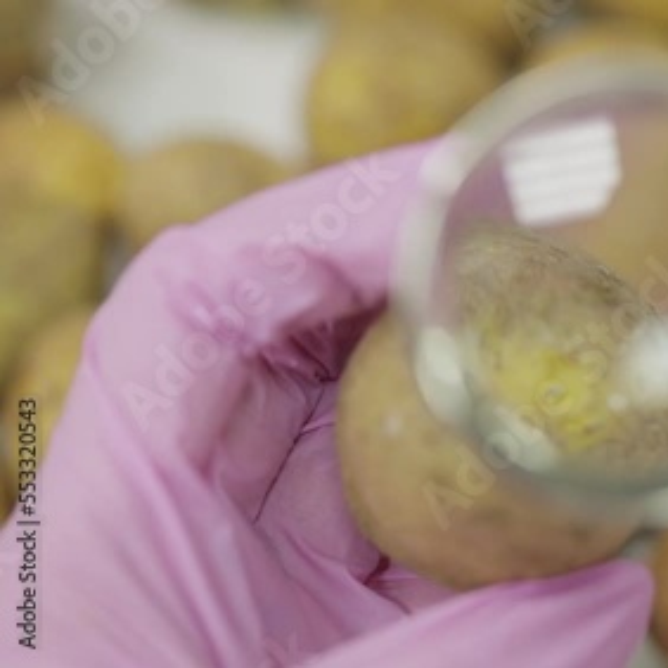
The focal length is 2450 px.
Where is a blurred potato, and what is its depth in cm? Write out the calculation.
Position in the image: (394, 86)
Edges: (306, 119), (486, 50)
Size in pixels = √((486 − 306)² + (119 − 50)²) = 193 px
Physical size ≈ 4.0 cm
Depth = focal length × physical size ÷ size in pixels = 2450 × 4.0 ÷ 193 = 50.8 cm
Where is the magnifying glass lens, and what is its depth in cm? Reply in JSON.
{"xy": [619, 285], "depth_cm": 35.8}
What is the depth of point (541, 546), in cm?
37.2
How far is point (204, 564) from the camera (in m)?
0.420
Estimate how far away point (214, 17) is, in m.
0.571
